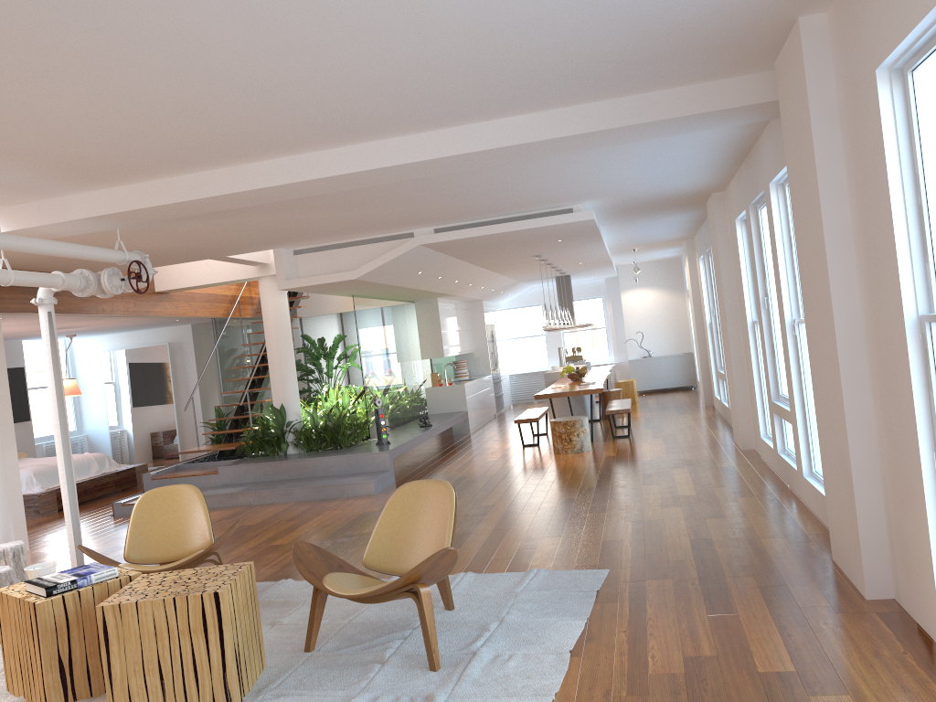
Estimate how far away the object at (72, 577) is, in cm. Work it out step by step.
Edges: (27, 591), (116, 568)
Physical span ≈ 44.7 cm
Span in pixels = √((116 - 27)² + (591 - 568)²) = 92 px
Focal length ≈ 810 px
Distance = focal length × physical span / span in pixels = 810 × 44.7 / 92 = 393.6 cm
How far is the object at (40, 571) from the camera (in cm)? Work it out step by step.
Edges: (24, 572), (56, 563)
Physical span ≈ 16.5 cm
Span in pixels = √((56 - 24)² + (572 - 563)²) = 33 px
Distance = focal length × physical span / span in pixels = 810 × 16.5 / 33 = 405.0 cm
